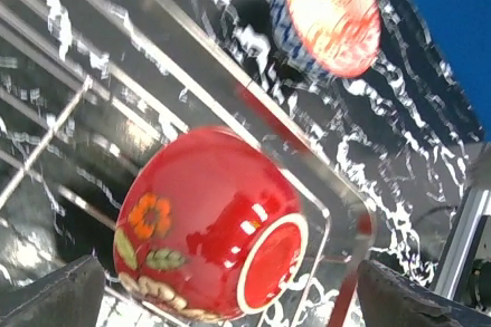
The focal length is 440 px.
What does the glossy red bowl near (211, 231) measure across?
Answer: about 9.8 cm
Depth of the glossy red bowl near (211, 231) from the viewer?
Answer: about 20.4 cm
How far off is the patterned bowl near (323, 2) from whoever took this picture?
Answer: about 41.4 cm
